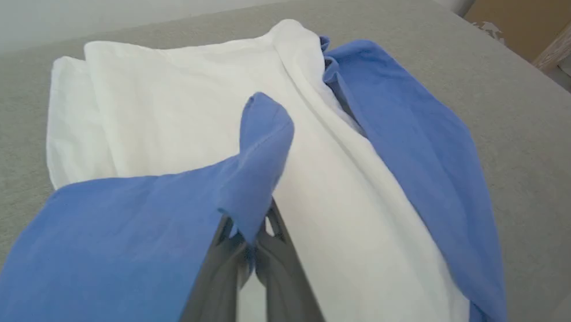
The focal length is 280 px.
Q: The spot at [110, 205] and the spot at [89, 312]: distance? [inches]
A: ~2.7 inches
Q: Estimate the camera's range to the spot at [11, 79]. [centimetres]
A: ~25.7 centimetres
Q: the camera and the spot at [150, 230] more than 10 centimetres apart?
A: yes
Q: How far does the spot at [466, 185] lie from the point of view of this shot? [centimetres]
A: ~26.3 centimetres
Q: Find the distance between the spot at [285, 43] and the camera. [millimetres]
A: ~312 millimetres
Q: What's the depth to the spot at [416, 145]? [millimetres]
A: ~273 millimetres
